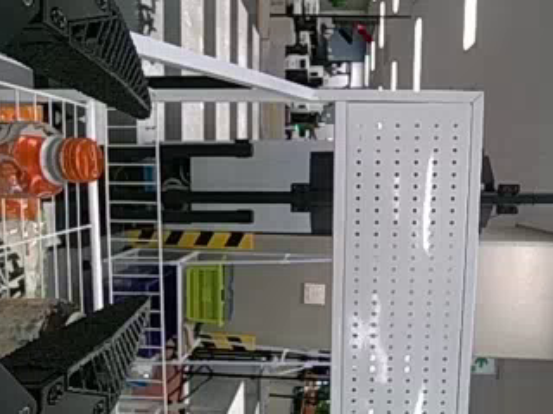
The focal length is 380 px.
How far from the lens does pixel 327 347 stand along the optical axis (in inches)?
85.97

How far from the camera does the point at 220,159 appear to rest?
2.280 m

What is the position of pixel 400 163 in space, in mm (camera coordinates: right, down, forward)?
(162, -58, 480)

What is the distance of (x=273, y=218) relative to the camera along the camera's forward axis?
2.220m

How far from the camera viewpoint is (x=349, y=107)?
0.478 meters

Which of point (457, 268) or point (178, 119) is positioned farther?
point (178, 119)

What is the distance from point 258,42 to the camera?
19.256 ft

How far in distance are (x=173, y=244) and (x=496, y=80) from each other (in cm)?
295.5

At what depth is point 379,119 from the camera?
1.560 ft

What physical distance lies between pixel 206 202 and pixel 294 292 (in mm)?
970

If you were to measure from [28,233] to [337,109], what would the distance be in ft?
1.504

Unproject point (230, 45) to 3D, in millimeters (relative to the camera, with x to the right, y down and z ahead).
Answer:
(-544, -1946, 4519)

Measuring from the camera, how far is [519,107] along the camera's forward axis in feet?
8.989

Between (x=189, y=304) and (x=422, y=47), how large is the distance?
500.3cm

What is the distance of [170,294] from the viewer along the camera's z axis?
194.0 centimetres

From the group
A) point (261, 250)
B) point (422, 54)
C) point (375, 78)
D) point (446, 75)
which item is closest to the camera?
point (261, 250)

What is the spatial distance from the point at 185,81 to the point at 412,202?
1.426 meters

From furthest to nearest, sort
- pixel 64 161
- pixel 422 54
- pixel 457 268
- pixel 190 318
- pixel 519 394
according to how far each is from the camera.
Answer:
pixel 422 54 > pixel 519 394 > pixel 190 318 > pixel 457 268 > pixel 64 161

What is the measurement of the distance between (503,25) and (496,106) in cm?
68.6

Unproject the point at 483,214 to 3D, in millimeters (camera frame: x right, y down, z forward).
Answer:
(785, 30, 1375)

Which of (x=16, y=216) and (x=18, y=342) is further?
(x=16, y=216)

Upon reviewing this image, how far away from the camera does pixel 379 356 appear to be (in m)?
0.511

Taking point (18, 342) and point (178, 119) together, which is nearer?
point (18, 342)
